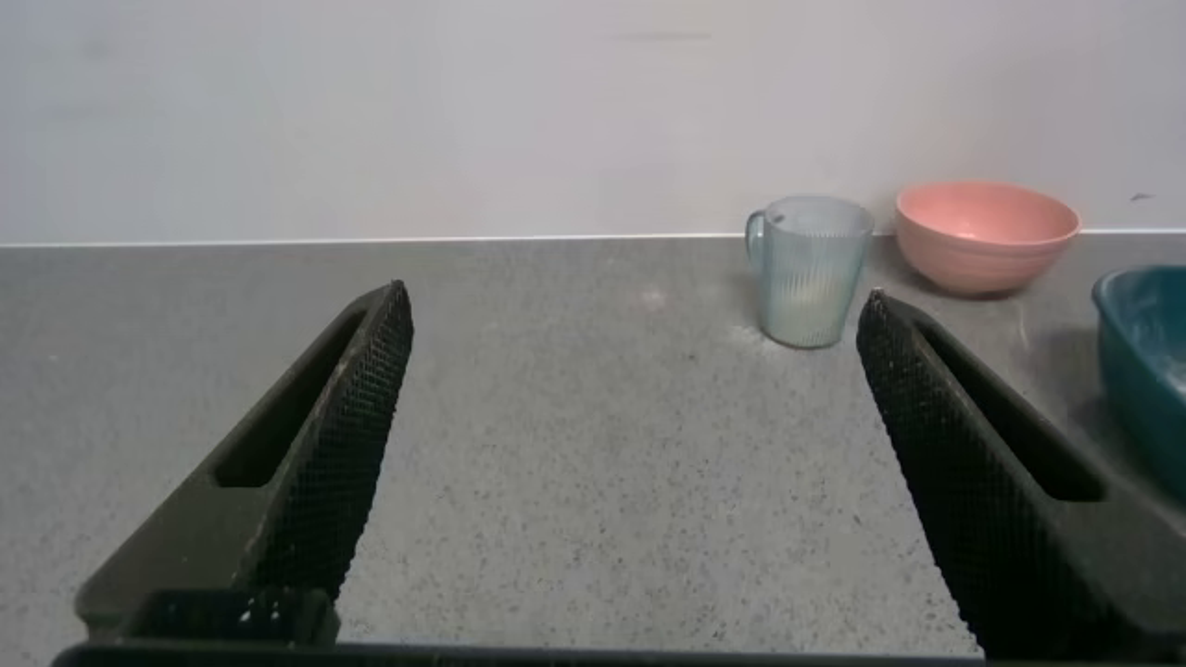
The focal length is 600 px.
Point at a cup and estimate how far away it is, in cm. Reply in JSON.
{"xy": [801, 247], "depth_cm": 46.0}
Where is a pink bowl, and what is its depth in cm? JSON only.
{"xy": [966, 213], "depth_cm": 59.5}
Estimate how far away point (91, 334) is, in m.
0.620
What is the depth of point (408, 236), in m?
0.758
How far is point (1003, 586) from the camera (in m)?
0.077
